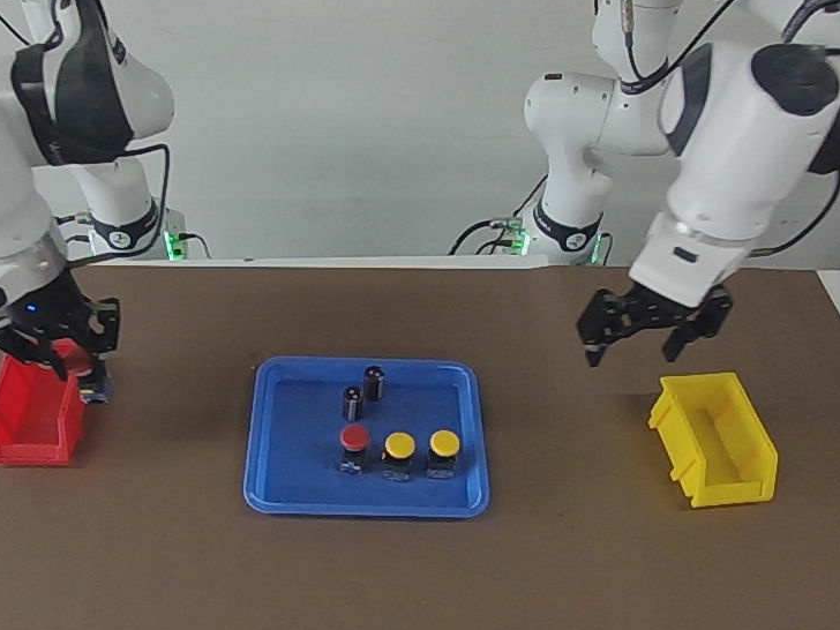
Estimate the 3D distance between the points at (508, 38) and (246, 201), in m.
0.756
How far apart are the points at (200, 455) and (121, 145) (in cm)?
47.9
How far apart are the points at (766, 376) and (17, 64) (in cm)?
110.4
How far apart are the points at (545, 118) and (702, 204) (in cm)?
64.1
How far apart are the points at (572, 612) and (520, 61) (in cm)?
125.4
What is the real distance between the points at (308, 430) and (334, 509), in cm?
14.3
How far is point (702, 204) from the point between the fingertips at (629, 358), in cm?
24.7
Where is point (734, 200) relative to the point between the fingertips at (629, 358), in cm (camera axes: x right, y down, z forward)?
-0.5, -11.5, -22.6
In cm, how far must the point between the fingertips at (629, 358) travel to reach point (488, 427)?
28.1
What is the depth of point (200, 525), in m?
0.955
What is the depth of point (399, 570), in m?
0.922
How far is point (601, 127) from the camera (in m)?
1.120
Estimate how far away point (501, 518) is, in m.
0.968
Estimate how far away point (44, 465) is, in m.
0.990
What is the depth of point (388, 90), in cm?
165.0
